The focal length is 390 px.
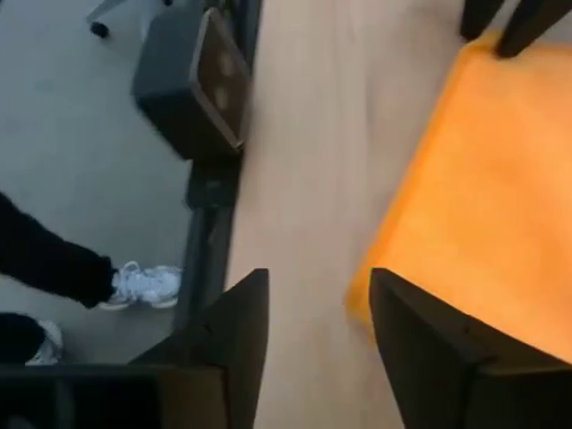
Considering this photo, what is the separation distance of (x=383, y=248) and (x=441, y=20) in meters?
0.123

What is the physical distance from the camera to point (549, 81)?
0.161m

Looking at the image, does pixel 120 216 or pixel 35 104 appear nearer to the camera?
pixel 120 216

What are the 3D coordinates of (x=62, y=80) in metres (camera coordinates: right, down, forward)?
(-0.901, -0.541, 1.562)

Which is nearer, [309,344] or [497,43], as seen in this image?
[309,344]

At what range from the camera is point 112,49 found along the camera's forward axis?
5.170ft

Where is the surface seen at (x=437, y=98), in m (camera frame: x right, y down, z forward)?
(0.067, -0.051, 0.170)

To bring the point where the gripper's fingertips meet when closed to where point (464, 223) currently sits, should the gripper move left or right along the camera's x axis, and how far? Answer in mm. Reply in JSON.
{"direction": "right", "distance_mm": 55}

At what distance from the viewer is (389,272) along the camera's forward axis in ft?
0.336

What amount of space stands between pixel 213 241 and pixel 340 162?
64mm

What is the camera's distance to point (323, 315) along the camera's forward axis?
0.141 metres

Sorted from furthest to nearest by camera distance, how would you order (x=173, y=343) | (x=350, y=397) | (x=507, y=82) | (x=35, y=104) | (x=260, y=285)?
1. (x=35, y=104)
2. (x=507, y=82)
3. (x=350, y=397)
4. (x=260, y=285)
5. (x=173, y=343)

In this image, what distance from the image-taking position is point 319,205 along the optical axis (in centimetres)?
16.0

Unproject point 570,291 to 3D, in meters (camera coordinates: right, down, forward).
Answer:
(0.095, 0.026, 0.126)

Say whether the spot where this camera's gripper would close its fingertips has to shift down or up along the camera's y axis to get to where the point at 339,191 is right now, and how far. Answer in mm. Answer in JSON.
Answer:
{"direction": "up", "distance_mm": 29}

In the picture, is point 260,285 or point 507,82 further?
point 507,82

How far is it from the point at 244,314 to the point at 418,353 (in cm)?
3.5

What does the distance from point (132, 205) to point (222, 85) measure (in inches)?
44.43

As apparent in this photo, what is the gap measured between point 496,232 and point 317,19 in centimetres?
14.5

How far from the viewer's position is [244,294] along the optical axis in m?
0.086

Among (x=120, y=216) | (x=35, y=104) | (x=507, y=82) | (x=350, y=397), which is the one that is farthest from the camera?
(x=35, y=104)

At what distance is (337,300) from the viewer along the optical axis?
142 mm

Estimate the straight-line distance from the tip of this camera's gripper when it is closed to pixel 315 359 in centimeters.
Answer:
4.2

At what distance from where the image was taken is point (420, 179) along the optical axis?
155mm

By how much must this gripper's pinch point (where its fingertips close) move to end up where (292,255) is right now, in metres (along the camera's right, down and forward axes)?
(-0.010, -0.003, 0.045)

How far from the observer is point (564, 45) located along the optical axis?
0.167 meters

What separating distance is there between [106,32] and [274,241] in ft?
6.002
